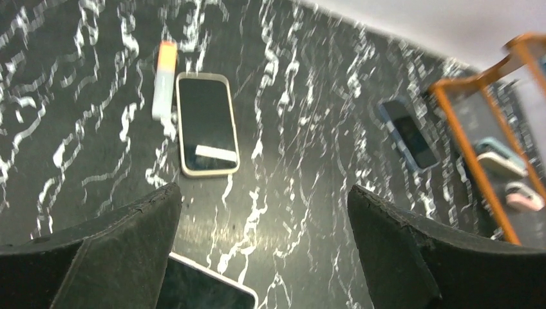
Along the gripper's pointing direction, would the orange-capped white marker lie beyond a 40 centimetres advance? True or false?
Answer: false
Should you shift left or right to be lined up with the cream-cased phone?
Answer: Should be left.
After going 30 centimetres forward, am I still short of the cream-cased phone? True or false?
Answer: false
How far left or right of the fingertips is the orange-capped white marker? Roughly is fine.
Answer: 14 centimetres left, roughly.
